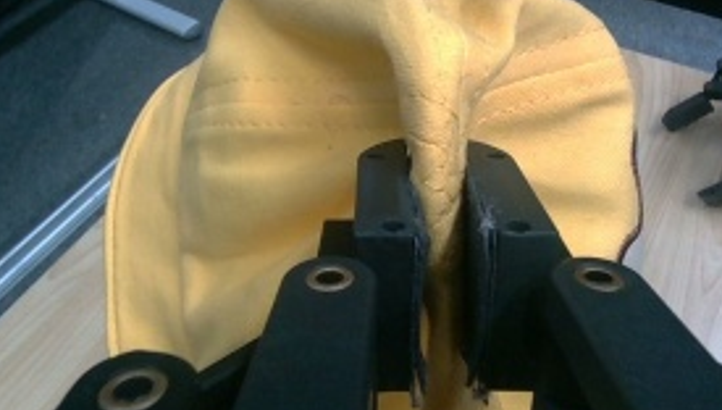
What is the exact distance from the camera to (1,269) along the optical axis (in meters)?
1.232

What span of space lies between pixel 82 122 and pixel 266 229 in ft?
5.027

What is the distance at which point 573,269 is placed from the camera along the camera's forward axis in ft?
0.245

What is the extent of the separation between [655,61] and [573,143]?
0.513 m

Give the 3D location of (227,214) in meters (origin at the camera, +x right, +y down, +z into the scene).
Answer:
(-0.032, 0.002, 0.137)

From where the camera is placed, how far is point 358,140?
0.430 ft

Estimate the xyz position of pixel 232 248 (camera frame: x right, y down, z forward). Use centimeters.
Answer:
(-3.1, 1.0, 14.1)

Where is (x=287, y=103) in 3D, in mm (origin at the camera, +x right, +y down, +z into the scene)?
(-17, -23, 131)

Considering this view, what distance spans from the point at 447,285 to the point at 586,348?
0.034m

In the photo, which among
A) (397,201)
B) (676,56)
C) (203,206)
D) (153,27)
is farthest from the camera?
(153,27)

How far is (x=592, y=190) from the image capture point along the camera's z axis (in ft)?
0.438

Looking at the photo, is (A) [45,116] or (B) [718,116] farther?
(A) [45,116]

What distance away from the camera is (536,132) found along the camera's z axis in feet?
0.454

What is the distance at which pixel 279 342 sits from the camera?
6.3 cm

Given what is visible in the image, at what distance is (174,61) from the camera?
159.1cm

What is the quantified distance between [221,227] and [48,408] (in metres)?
0.370

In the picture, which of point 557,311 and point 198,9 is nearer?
point 557,311

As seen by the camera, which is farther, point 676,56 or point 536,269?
point 676,56

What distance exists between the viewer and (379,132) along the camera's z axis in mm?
129

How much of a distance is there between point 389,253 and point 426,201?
0.053 ft

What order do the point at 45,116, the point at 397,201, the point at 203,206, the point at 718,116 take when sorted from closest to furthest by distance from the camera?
the point at 397,201, the point at 203,206, the point at 718,116, the point at 45,116

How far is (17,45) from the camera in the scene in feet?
5.587
